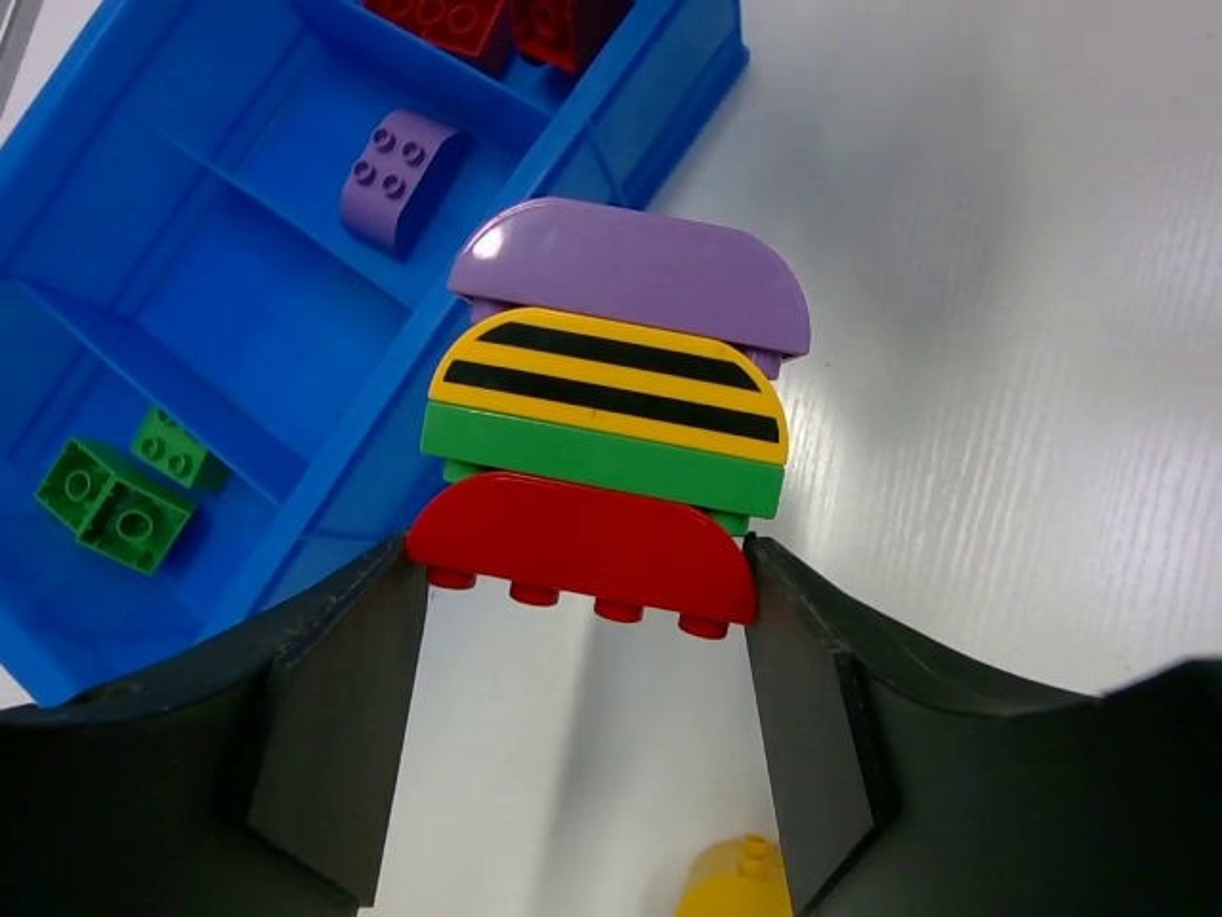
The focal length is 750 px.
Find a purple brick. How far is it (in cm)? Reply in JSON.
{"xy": [401, 176], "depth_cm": 30.9}
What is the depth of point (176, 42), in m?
0.298
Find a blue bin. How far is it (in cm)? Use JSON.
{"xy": [184, 276], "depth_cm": 35.0}
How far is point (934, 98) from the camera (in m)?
0.288
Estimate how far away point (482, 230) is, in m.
0.129
